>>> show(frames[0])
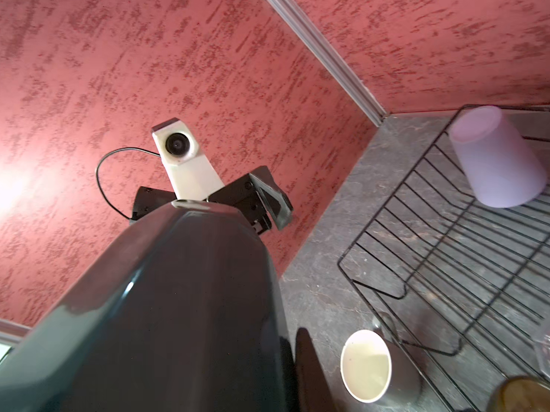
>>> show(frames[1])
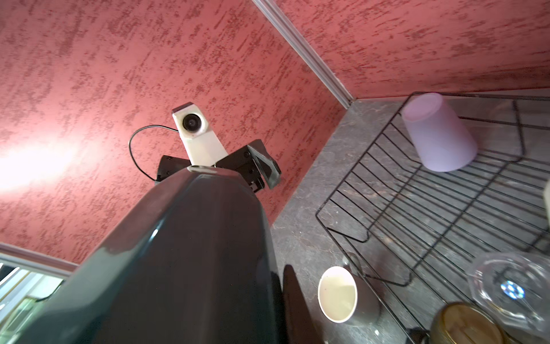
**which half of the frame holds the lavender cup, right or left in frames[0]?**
Right.

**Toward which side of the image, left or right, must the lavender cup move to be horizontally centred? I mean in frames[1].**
Left.

